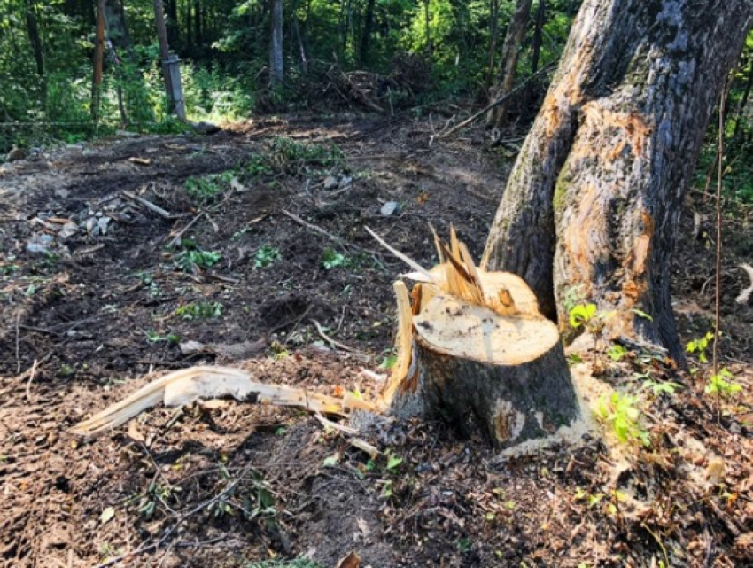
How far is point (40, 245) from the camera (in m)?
5.301
